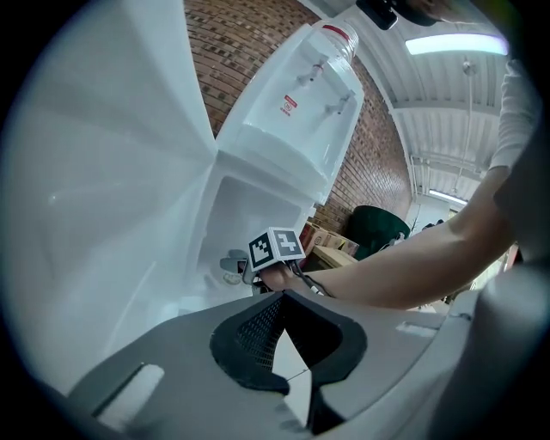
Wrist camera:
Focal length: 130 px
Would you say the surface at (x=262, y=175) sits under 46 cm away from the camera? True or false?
True
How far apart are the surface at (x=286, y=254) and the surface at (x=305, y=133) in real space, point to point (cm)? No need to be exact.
My estimate is 26 cm.
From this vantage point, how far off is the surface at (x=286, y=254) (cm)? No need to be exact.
23 cm or so.
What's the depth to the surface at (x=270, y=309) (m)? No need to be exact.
0.08 m, roughly.
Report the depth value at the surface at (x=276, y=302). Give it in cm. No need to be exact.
Roughly 9 cm from the viewpoint.
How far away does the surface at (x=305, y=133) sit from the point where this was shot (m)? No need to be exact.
It's about 0.25 m away.
